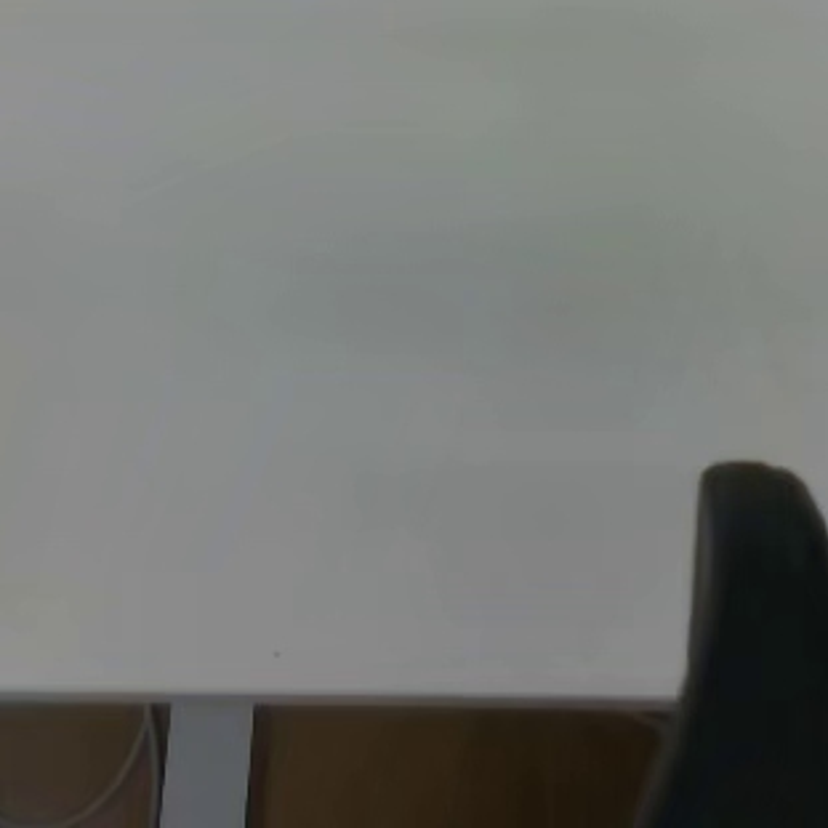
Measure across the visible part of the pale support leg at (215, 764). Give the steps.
Real size ≈ 6.2 cm
Opposite edges: (167, 762), (249, 767)
Size in pixels = √((249 - 167)² + (767 - 762)²) = 82 px
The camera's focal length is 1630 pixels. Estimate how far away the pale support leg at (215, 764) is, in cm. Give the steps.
Depth = focal length × real size / size in pixels = 1630 × 6.2 / 82 = 123.2 cm
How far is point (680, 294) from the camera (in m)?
0.50
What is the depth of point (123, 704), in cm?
45.5
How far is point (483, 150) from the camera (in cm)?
51.9
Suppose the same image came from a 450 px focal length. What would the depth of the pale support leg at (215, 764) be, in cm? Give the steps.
Depth = focal length × real size / size in pixels = 450 × 6.2 / 82 = 34.0 cm
